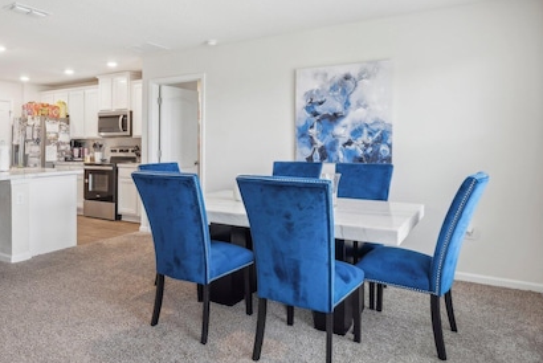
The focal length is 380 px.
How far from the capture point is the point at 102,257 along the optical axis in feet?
13.1

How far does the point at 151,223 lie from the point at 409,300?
1927 mm

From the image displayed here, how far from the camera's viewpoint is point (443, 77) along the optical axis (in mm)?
3197

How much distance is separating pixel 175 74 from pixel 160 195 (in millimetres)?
3016

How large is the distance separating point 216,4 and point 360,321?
2662mm

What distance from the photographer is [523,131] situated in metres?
2.95

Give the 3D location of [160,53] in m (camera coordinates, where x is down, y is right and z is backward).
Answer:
(-1.66, -1.42, -4.85)

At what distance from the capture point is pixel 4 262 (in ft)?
12.7

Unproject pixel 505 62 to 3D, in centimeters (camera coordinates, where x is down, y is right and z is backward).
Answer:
(-96, 188, -295)

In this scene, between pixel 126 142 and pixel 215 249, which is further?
pixel 126 142

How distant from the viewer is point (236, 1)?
3088 mm

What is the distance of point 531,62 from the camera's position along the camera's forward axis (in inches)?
113

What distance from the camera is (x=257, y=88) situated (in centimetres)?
418

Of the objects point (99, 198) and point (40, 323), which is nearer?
point (40, 323)

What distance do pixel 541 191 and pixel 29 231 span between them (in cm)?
467

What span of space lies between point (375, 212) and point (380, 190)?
73cm

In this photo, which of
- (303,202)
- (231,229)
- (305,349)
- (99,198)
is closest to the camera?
(303,202)

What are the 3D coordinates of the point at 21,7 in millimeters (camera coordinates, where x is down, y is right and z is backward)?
(-1475, -2102, -3175)

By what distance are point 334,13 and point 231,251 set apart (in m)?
2.29

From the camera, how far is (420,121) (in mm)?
3329

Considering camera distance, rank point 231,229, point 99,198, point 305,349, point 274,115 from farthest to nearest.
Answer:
point 99,198, point 274,115, point 231,229, point 305,349

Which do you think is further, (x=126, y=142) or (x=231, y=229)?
(x=126, y=142)

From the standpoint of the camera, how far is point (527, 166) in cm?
297
